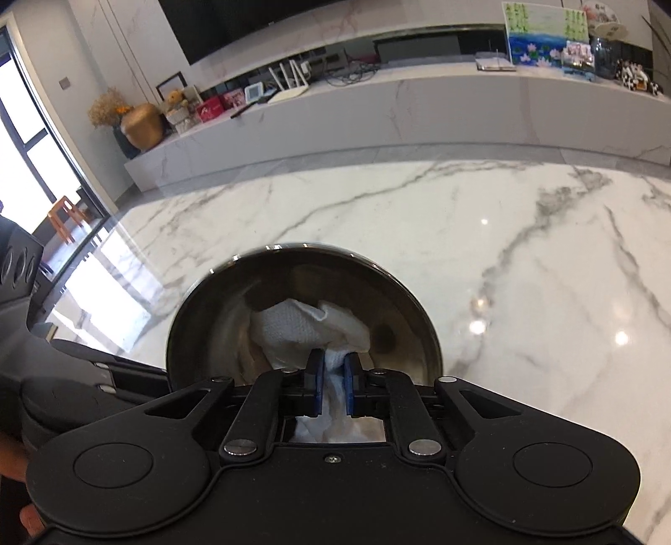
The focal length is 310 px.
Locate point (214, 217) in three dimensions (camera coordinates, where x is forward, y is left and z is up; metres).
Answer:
(0.426, 0.174, 0.093)

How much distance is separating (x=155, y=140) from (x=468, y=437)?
2.42m

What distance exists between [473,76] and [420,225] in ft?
3.38

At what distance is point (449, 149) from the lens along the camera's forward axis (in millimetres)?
1132

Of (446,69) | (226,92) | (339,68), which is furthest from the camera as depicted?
(226,92)

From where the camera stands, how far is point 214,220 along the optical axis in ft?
1.38

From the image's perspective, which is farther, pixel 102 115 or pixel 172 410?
pixel 102 115

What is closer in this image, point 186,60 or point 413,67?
point 413,67

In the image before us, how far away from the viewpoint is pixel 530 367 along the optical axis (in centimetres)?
16.6

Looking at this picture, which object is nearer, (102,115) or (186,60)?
(186,60)

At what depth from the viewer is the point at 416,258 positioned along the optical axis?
25.7 centimetres

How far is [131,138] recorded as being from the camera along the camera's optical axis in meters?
1.73

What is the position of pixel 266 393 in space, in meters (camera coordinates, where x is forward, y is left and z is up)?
(0.082, 0.019, -0.031)

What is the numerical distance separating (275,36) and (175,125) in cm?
91.0

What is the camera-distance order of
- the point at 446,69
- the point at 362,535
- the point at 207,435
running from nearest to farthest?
the point at 362,535
the point at 207,435
the point at 446,69

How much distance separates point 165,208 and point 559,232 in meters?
0.62

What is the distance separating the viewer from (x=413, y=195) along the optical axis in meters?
0.32

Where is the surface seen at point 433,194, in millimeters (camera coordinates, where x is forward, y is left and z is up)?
(307, -103, 92)

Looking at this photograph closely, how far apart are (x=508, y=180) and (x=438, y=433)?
315 millimetres

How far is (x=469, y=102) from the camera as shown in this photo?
38.70 inches

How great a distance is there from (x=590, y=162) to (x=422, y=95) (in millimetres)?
728

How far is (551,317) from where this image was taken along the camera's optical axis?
0.595 ft

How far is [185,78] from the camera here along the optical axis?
1503mm
